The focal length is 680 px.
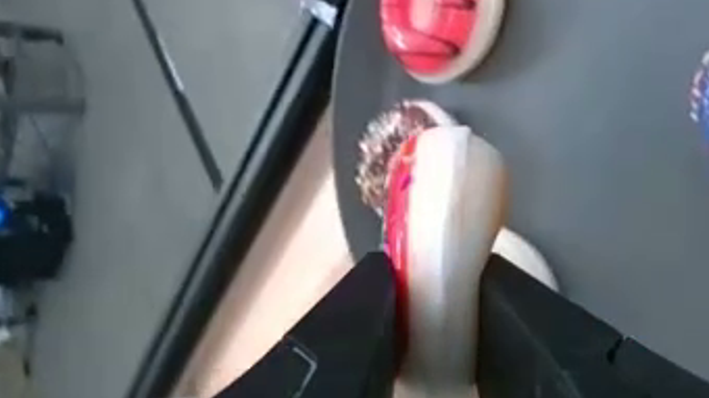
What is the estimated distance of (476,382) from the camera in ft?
0.33

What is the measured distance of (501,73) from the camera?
213 mm

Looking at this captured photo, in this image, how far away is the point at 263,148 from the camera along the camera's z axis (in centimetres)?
30.7

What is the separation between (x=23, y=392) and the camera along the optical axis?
436.4 cm

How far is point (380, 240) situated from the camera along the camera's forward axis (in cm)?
25.0

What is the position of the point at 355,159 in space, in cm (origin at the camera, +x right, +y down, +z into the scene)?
(0.1, -1.5, 25.5)

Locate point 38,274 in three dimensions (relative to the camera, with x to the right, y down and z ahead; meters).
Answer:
(-1.641, 0.388, 3.600)

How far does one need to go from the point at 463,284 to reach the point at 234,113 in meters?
2.14

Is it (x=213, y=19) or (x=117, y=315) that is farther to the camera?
(x=117, y=315)

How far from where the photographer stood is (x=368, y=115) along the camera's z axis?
25.7 centimetres

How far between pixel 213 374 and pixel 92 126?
315.6 centimetres

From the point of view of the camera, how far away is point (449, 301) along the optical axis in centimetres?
9.5

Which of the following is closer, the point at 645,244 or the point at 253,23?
the point at 645,244

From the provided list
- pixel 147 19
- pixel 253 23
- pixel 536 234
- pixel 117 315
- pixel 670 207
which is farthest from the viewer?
pixel 117 315

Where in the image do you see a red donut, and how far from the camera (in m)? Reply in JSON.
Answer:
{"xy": [443, 1], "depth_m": 0.210}

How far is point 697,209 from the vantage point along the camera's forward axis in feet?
0.54

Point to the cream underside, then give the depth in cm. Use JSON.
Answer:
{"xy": [463, 230], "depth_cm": 9.7}

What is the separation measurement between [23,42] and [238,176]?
12.031 ft

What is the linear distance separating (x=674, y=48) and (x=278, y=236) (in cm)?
21.3
